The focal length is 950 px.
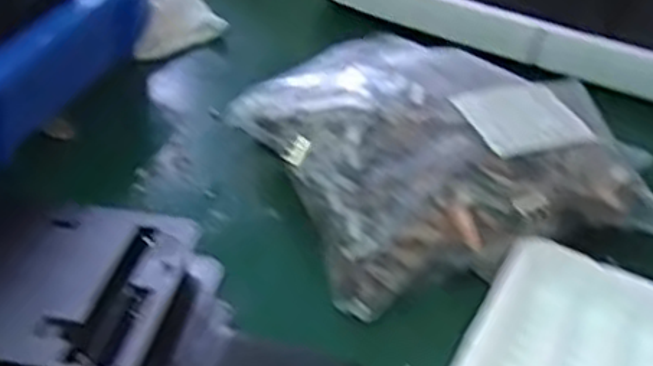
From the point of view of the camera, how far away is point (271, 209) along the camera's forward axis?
550 millimetres

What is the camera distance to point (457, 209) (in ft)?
1.64

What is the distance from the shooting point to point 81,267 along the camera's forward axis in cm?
44.3

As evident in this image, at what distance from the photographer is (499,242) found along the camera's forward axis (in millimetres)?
494

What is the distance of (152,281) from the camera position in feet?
1.43

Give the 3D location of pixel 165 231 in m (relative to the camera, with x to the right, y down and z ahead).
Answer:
(-0.080, 0.024, 0.471)

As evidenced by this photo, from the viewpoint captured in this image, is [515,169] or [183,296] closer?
[183,296]

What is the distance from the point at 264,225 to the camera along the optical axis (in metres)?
0.54

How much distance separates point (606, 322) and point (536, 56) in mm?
253

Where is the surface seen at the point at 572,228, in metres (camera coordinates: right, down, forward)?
(0.145, 0.026, 0.565)

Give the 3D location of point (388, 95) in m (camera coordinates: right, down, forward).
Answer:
(0.036, -0.051, 0.553)

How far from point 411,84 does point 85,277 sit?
0.23 meters

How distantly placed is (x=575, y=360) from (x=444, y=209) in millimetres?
100

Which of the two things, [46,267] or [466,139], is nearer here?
[46,267]

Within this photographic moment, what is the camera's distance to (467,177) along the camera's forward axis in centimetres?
50.3

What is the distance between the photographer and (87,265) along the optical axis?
445mm

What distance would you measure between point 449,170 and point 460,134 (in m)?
0.02

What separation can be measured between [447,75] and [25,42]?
0.24 meters

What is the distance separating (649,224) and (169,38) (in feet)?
1.13

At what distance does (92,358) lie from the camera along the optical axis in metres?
0.40
